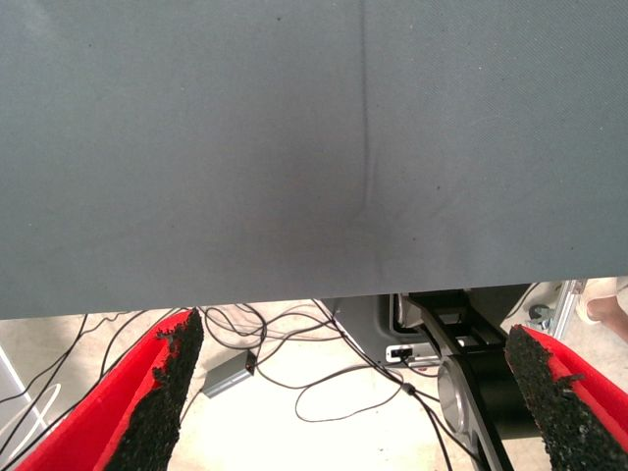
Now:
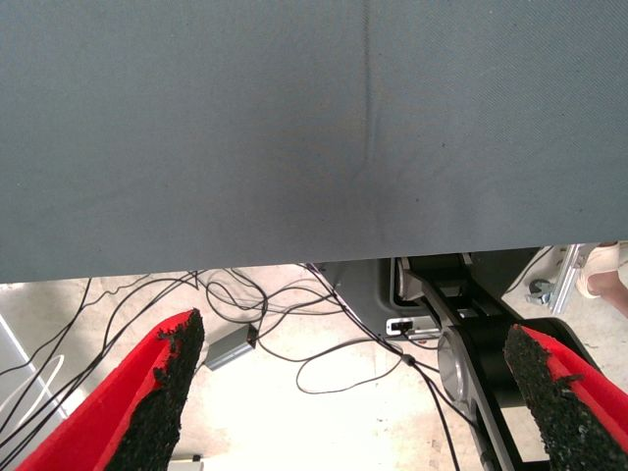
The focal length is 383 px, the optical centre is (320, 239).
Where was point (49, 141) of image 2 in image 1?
[62, 185]
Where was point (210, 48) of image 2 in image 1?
[217, 100]
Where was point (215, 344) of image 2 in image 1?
[213, 371]
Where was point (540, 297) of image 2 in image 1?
[540, 323]
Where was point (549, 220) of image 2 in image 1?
[543, 257]
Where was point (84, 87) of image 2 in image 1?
[98, 135]
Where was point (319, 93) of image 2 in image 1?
[320, 141]
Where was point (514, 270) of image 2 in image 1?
[513, 296]
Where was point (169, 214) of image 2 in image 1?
[174, 253]
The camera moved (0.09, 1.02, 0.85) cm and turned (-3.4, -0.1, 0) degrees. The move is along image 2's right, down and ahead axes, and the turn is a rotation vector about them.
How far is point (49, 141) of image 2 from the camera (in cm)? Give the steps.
Same point in image 1: (62, 185)
Lens distortion: small
Corrected for the turn = (62, 185) rotated by (3.4, 0.1, 0) degrees = (60, 162)
Parallax in y = 162 - 141 = 21 px
Pixels from centre = 162 - 239 = -77 px
Depth = (focal length × move down - pixels from centre × move ahead) / parallax = (383 × 1.02 - (-77) × 0.85) / 21 = (390.66 - (-65.45)) / 21 = 456.11 / 21 = 21.7 cm
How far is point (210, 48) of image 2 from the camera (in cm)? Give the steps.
Same point in image 1: (217, 100)
Lens distortion: small
Corrected for the turn = (217, 100) rotated by (3.4, 0.1, 0) degrees = (215, 74)
Parallax in y = 74 - 48 = 26 px
Pixels from centre = 74 - 239 = -165 px
Depth = (focal length × move down - pixels from centre × move ahead) / parallax = (383 × 1.02 - (-165) × 0.85) / 26 = (390.66 - (-140.25)) / 26 = 530.91 / 26 = 20.4 cm
